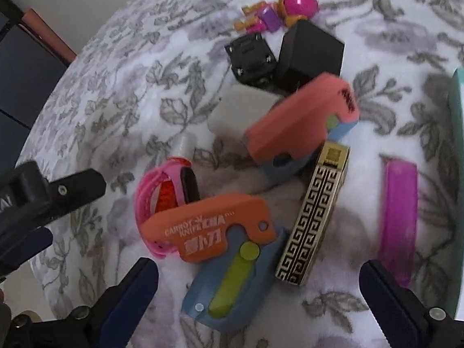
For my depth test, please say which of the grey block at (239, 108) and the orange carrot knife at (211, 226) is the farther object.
the grey block

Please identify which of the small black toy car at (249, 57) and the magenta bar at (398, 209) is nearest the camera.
I'd say the magenta bar.

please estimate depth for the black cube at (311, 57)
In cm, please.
14.5 centimeters, roughly.

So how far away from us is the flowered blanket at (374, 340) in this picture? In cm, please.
Roughly 10.7 centimeters from the viewpoint.

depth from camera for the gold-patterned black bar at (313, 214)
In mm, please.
127 millimeters.

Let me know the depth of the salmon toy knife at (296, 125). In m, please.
0.130 meters.

